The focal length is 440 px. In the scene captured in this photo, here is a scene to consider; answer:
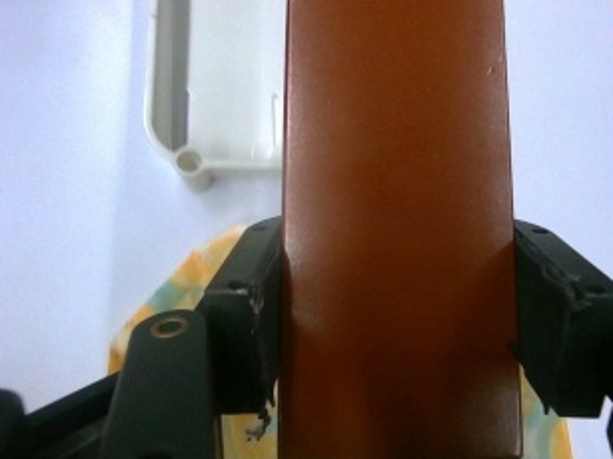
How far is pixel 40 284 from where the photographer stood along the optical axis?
254mm

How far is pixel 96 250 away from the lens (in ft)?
0.855

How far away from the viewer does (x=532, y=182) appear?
0.306m

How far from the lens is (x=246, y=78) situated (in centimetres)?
28.8

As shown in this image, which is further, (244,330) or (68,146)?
(68,146)

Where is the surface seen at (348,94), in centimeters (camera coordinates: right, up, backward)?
(0.8, 2.5, -8.0)

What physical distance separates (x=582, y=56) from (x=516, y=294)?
351mm

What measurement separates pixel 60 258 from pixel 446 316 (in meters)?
0.244

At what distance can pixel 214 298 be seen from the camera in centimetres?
6.5

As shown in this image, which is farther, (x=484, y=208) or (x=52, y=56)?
(x=52, y=56)

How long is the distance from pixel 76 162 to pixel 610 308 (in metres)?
0.279

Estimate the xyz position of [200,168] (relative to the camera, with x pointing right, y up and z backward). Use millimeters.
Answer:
(-55, 32, -237)

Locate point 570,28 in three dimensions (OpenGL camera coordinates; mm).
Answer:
(215, 164, -333)

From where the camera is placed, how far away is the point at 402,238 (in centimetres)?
7.6

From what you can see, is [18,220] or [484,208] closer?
[484,208]

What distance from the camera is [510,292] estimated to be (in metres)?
0.074

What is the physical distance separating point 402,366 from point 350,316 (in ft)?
0.041

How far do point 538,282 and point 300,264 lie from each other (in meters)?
0.040

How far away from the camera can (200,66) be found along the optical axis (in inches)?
11.26

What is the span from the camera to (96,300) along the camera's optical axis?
25.6 centimetres

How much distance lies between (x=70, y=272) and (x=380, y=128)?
0.233 m

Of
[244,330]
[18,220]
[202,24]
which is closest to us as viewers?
[244,330]

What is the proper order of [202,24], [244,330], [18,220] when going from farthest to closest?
[202,24]
[18,220]
[244,330]
